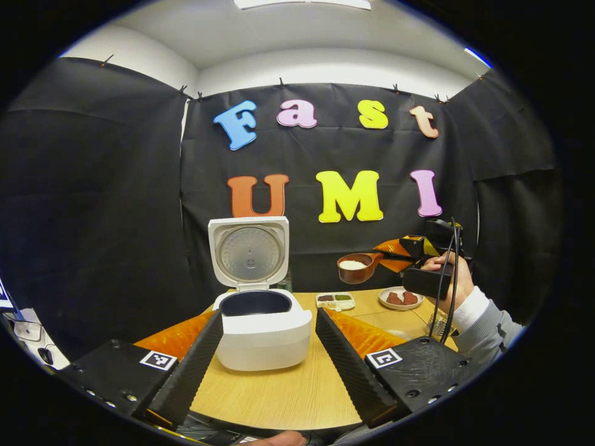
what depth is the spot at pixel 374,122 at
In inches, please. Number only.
36.2

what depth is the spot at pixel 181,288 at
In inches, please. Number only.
32.6

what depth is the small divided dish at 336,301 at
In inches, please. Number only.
27.7

